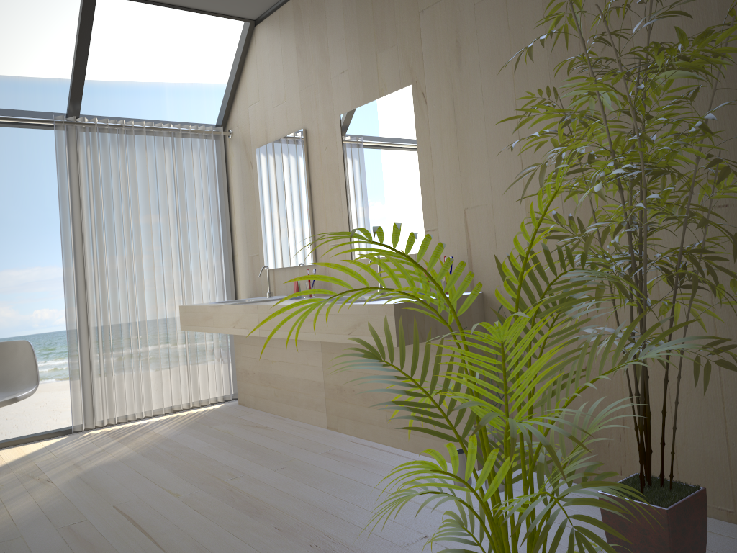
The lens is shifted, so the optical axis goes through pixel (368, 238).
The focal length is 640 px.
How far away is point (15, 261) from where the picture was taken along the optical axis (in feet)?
42.8

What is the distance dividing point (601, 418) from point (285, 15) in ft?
11.8

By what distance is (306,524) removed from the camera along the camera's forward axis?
7.76ft

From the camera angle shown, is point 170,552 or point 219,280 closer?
point 170,552

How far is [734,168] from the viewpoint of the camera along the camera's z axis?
204cm

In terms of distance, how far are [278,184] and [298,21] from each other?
3.51ft

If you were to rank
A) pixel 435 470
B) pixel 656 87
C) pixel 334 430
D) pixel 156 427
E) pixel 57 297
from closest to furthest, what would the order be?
pixel 435 470, pixel 656 87, pixel 334 430, pixel 156 427, pixel 57 297

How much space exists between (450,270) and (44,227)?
497 inches

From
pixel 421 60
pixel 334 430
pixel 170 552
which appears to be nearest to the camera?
pixel 170 552

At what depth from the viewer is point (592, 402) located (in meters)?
2.48

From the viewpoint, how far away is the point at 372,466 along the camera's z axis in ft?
9.79

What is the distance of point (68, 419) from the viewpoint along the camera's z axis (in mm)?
13268

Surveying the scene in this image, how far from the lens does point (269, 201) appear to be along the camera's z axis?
4.46 m

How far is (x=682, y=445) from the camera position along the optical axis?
2206 mm

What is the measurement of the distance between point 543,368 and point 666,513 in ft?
1.89

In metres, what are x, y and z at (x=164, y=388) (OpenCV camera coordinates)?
(-1.44, 1.06, 4.50)

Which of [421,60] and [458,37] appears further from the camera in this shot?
[421,60]

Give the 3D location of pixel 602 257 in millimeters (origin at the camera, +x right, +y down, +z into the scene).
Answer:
(627, 51, 1711)

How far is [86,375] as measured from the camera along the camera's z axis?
4.20 metres

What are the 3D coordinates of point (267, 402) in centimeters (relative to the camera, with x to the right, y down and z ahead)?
(-69, 112, 436)

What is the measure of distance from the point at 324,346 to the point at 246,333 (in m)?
0.46

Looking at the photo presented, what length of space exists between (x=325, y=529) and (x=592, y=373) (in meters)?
1.17

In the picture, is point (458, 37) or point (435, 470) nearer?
point (435, 470)
